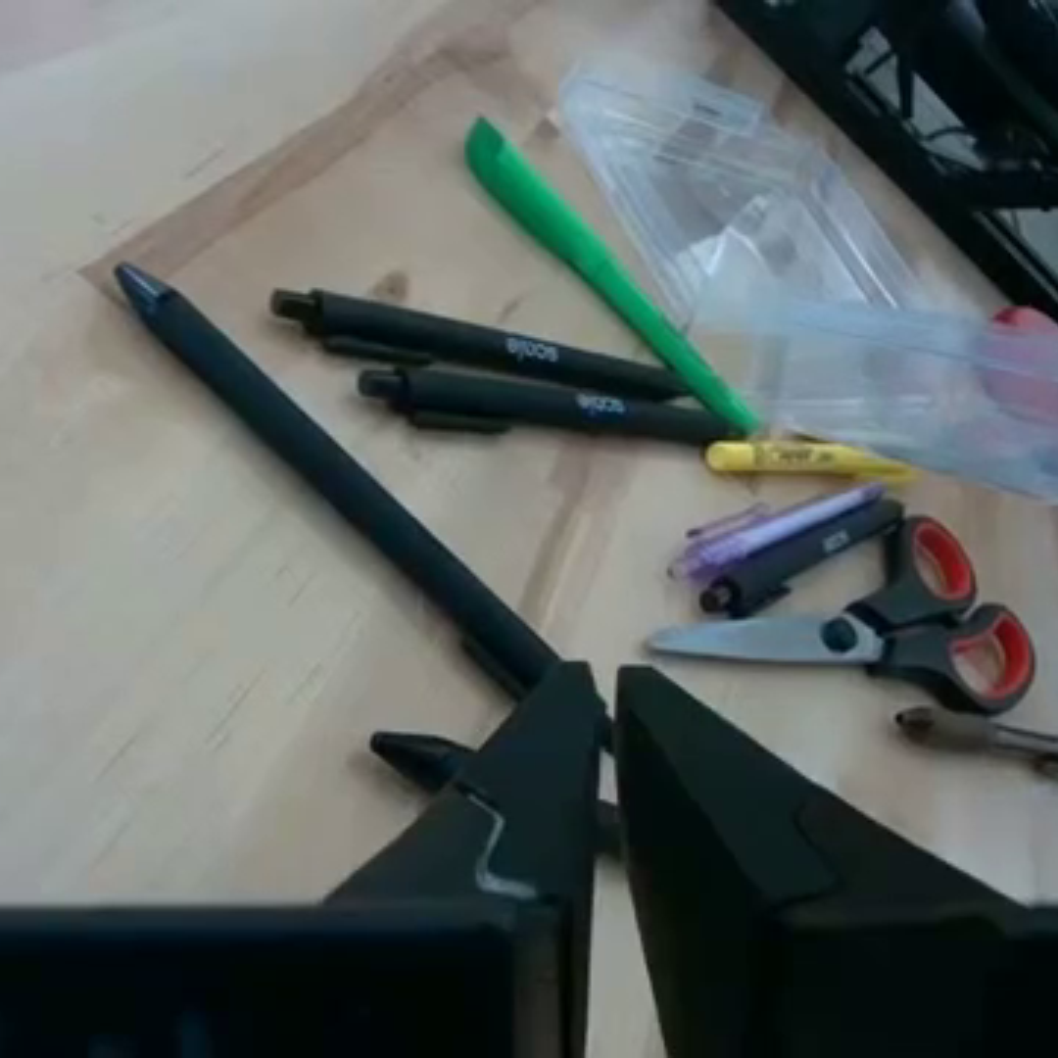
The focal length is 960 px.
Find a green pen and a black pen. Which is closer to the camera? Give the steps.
Green pen: pixel (533, 204), depth ≈ 30.9 cm
Black pen: pixel (383, 333), depth ≈ 23.3 cm
Compare the depths: 23.3 < 30.9
Closer: black pen
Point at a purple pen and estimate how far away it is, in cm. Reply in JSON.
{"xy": [709, 553], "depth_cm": 26.6}
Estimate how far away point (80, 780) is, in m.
0.145
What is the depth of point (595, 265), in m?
0.313
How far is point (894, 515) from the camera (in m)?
0.350
